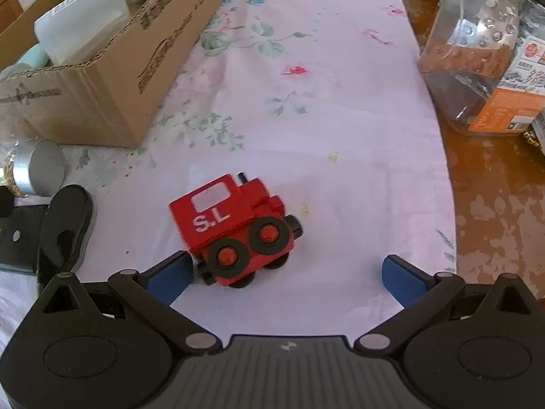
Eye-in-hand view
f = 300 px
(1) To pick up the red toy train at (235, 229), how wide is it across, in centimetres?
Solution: roughly 4.5 cm
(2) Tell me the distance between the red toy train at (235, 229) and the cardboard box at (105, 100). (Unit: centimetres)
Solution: Close to 10.4 cm.
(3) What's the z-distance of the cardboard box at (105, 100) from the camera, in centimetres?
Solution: The cardboard box at (105, 100) sits about 13.5 cm away.
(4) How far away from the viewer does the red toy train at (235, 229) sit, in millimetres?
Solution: I'd estimate 120 mm.
